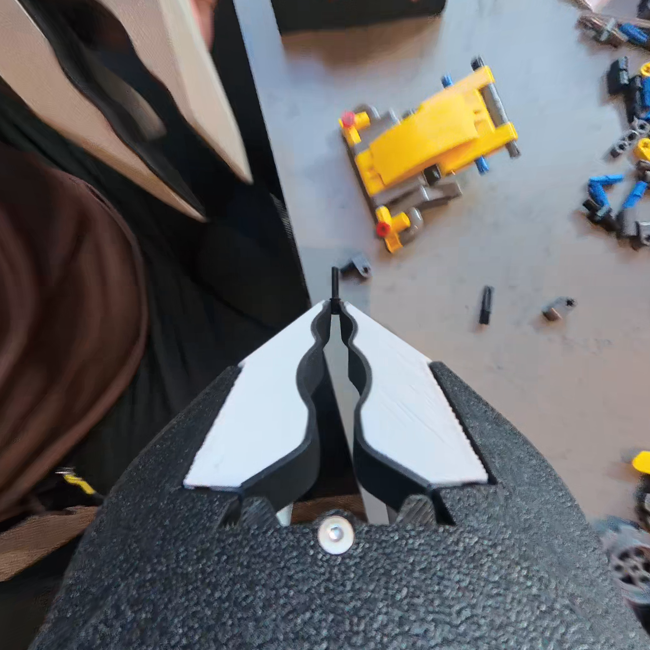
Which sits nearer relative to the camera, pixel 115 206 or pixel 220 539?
pixel 220 539

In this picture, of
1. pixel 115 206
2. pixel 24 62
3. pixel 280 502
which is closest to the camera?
pixel 280 502

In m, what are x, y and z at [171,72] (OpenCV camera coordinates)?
(-0.052, -0.086, 0.112)

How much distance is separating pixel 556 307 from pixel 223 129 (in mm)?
189

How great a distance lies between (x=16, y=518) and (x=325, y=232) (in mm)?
470

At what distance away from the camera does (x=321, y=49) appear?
0.206 meters

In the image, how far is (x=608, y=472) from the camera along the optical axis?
6.59 inches

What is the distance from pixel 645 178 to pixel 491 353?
5.13 inches

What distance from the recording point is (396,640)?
0.039 meters

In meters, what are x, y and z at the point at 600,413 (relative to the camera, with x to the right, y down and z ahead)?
(0.161, 0.052, 0.170)

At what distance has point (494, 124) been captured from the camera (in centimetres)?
16.2

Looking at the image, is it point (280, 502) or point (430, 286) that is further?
point (430, 286)

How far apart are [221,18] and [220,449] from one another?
29.4 cm

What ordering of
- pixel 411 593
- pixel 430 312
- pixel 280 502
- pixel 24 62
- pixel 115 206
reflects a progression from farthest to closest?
1. pixel 115 206
2. pixel 430 312
3. pixel 24 62
4. pixel 280 502
5. pixel 411 593

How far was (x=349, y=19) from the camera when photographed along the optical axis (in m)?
0.200

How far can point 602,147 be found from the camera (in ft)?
0.594

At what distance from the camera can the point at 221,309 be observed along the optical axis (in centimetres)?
35.0

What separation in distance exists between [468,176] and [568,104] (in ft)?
0.235

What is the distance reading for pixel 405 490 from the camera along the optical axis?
0.064 meters

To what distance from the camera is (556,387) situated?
17.5 centimetres

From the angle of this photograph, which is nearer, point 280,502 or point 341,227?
point 280,502

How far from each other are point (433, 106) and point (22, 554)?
28.72 inches

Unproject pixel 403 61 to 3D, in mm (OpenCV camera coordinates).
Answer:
(50, -165, 200)
